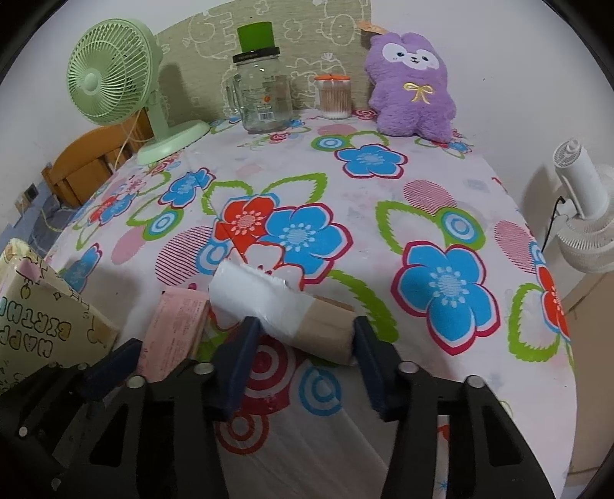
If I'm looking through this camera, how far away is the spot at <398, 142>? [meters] 0.271
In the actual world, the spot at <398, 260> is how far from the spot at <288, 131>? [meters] 0.274
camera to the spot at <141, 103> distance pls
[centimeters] 25.0
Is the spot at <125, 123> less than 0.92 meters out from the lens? Yes.
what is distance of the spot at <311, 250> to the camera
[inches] 6.4
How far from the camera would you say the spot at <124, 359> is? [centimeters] 10.1
